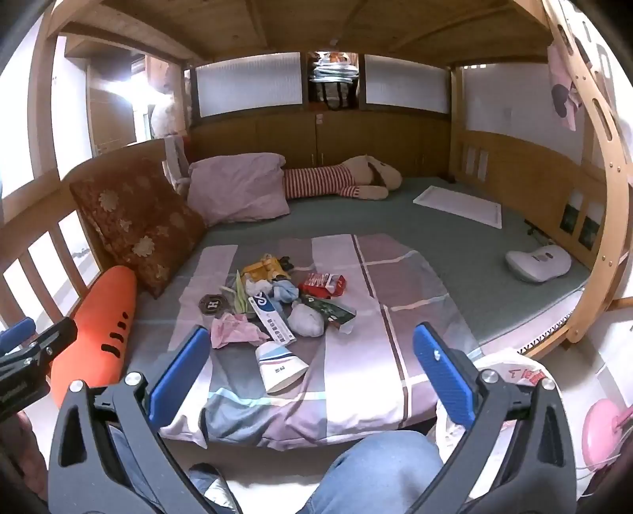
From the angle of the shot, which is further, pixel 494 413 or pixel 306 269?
pixel 306 269

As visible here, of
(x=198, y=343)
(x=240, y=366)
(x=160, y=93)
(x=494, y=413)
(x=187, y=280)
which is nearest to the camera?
(x=494, y=413)

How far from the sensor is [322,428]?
14.05 inches

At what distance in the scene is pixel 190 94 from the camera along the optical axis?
3.889ft

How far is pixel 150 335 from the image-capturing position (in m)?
0.47

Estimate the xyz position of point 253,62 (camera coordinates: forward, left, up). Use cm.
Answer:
(119.2, 39.9, 129.2)

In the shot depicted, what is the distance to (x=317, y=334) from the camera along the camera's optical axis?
50.7 centimetres

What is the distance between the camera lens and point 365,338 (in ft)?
1.71

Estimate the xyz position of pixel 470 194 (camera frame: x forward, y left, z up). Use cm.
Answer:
(140.8, -110.1, 44.1)

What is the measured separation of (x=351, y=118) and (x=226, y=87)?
2.869ft

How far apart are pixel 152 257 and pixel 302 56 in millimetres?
1505

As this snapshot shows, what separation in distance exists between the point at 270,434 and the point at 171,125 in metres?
1.68

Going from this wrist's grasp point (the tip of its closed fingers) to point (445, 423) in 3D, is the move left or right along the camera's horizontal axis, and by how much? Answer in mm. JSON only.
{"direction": "right", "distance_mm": 203}

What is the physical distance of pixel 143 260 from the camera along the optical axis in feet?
1.97

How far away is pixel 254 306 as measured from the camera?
0.52 meters

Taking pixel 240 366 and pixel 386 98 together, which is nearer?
pixel 240 366

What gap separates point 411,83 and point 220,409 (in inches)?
80.47

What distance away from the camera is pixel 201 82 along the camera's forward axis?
47.16 inches

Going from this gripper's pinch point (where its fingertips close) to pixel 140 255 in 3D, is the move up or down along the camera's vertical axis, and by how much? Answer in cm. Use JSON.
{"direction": "up", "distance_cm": 4.3}

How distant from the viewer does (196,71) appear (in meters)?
1.14

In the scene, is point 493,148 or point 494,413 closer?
point 494,413

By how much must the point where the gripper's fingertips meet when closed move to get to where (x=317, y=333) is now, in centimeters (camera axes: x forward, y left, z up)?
(37.9, -0.8, -12.9)

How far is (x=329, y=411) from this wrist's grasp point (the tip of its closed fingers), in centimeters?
34.5

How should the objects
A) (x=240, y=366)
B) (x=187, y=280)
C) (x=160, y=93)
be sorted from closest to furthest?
(x=240, y=366) → (x=187, y=280) → (x=160, y=93)

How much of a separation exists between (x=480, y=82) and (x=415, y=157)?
85.0 centimetres

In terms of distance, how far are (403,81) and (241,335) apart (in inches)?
73.15

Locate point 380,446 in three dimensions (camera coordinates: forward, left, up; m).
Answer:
(0.261, -0.096, -0.273)
